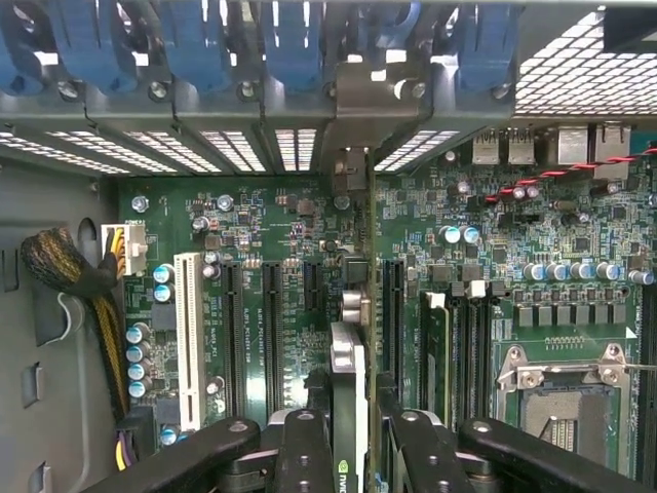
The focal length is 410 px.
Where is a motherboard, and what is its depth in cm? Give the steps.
Location: (507, 312)
Edge pixels: (126, 306), (641, 318)
Apparent size = sqrt((641 - 126)**2 + (318 - 306)**2) = 515 px
Real size ~ 27.5 cm
Distance = focal length * real size / apparent size = 410 * 27.5 / 515 = 21.9 cm
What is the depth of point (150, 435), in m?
0.200
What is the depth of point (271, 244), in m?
0.206
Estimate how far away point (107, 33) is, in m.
0.079
